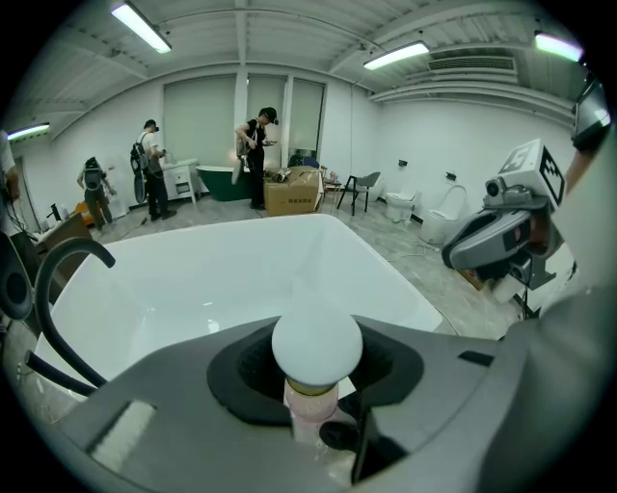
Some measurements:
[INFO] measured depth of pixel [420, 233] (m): 2.0
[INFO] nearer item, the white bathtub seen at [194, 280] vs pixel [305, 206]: white bathtub seen at [194, 280]
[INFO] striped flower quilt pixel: not in this picture
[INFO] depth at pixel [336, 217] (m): 2.3
